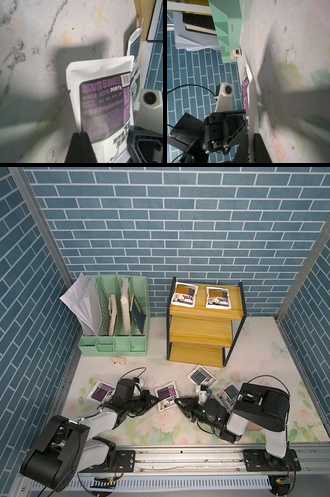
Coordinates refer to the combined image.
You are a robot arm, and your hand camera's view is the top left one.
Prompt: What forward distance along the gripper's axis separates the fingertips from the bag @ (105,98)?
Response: About 2.6 cm

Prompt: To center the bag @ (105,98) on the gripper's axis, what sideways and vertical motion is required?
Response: Right: 2.5 cm, up: 1.4 cm

